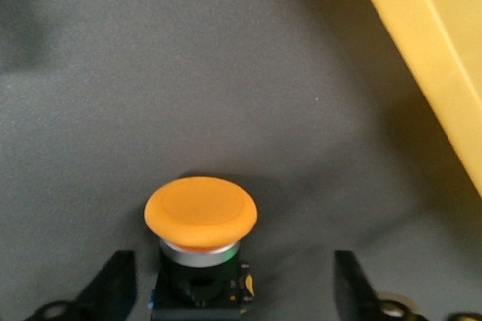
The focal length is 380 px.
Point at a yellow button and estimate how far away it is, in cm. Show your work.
Location: (200, 213)
Endpoints: (144, 214), (256, 214)
Span in the image = 256 - 144 = 112 px
True span ≈ 3.8 cm
Depth = focal length * true span / span in the image = 380 * 3.8 / 112 = 12.9 cm
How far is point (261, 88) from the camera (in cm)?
14.4
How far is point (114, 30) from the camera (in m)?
0.132
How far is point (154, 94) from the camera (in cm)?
14.0
